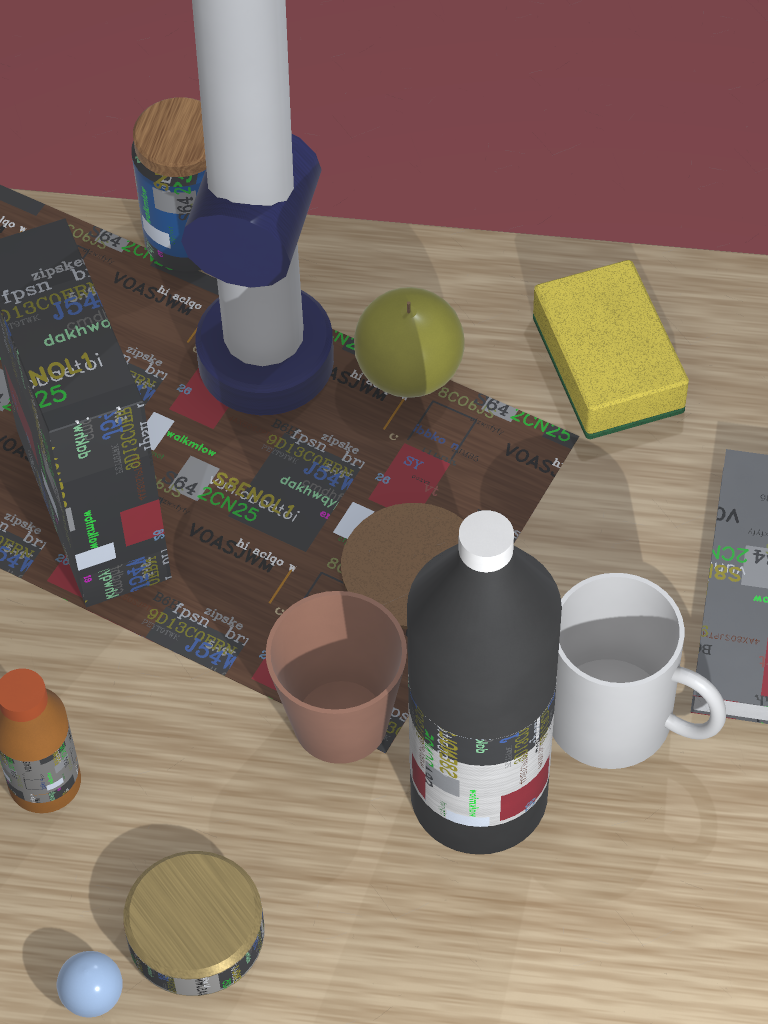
Question: what's the real distance the bottle at (482, 688) to the spot at pixel (451, 993)
Give it in feet.
Answer: 0.8 feet

Question: Work out which of the bottle at (482, 688) and the sponge at (609, 349) is closer to the camera.
Answer: the bottle

Question: What's the range from the camera to the can at (194, 923), in feet?
Answer: 5.5 feet

Question: Give me the direct distance from the spot at pixel (614, 405) to the can at (194, 923). Give it in feet.
Answer: 1.5 feet

Question: Please report how much more distance separates the camera from the spot at pixel (106, 288) than from the box at (79, 415). Give it in feet.
Answer: 1.0 feet

Question: What's the range from the camera to the spot at pixel (5, 561), in feet?
Answer: 6.1 feet

